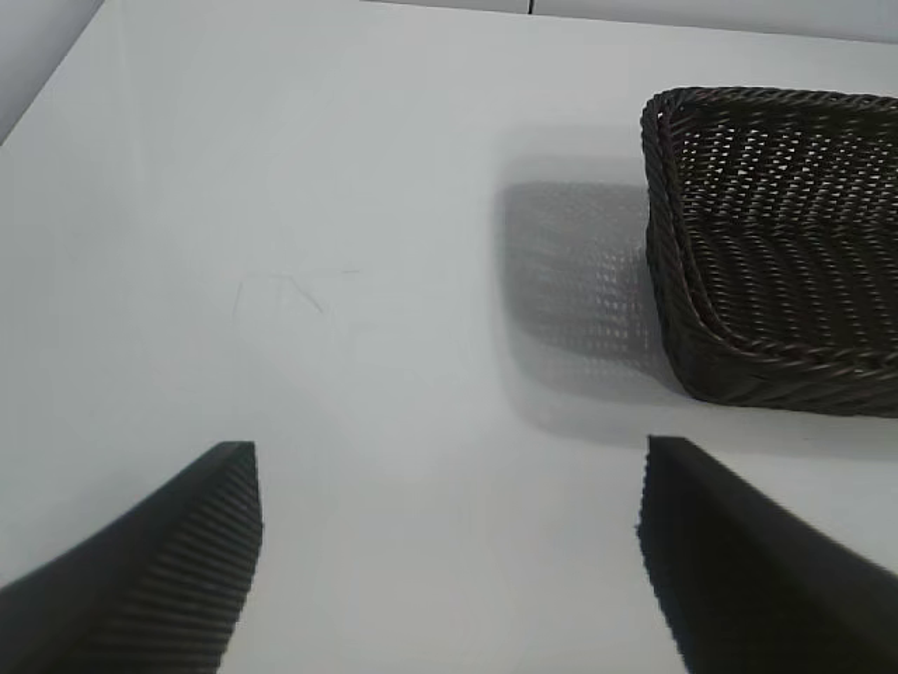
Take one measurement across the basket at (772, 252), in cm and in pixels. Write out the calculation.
Actual size ≈ 18.8 cm
Edge pixels: (769, 89), (769, 406)
Apparent size = 406 - 89 = 317 px
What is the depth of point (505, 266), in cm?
47.4
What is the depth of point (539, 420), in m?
0.403
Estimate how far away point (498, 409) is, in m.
0.405
